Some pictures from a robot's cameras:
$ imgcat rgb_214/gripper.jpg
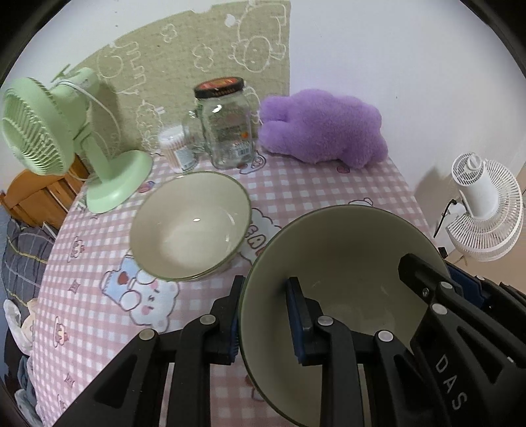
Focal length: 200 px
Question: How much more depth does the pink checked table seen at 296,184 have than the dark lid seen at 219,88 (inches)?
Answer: 3.4

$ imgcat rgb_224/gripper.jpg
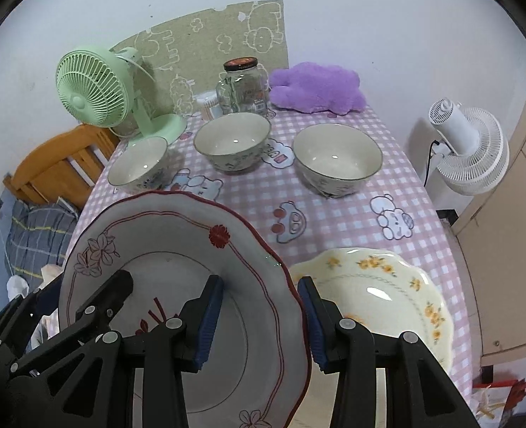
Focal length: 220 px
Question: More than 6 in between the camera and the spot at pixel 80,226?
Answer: yes

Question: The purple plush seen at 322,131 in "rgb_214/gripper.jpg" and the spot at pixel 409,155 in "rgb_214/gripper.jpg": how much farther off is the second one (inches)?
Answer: 5.0

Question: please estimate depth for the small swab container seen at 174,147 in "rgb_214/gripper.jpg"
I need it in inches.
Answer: 11.1

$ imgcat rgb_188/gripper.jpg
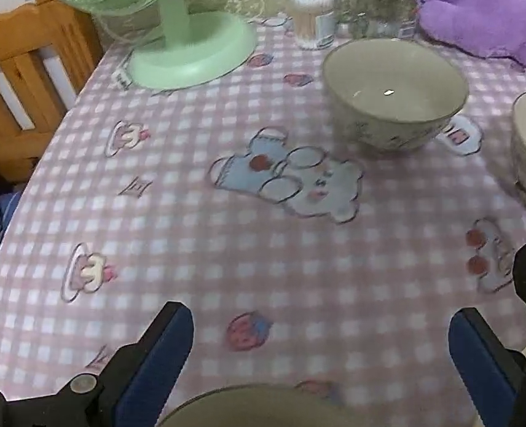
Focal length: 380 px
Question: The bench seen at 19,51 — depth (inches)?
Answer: 21.1

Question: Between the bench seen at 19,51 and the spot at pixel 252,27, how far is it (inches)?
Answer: 17.3

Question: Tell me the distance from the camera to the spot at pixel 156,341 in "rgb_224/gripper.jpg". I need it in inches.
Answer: 2.4

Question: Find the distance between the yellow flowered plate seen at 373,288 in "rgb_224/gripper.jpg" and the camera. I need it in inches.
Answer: 8.0

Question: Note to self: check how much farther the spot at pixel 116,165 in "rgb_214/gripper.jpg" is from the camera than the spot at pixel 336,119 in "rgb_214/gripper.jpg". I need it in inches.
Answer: 2.7

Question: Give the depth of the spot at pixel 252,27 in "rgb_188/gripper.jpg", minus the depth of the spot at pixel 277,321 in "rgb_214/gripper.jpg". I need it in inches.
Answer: 14.9

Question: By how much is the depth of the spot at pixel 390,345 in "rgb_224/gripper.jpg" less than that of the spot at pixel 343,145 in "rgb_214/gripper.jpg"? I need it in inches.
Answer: 8.7

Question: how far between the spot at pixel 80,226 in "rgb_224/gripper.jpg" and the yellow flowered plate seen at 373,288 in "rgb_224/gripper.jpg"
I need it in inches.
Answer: 21.3

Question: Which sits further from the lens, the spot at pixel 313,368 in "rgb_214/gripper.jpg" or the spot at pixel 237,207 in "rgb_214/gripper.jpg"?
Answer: spot at pixel 237,207 in "rgb_214/gripper.jpg"

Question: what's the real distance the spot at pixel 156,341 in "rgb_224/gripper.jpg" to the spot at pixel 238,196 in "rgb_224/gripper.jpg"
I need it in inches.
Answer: 11.4

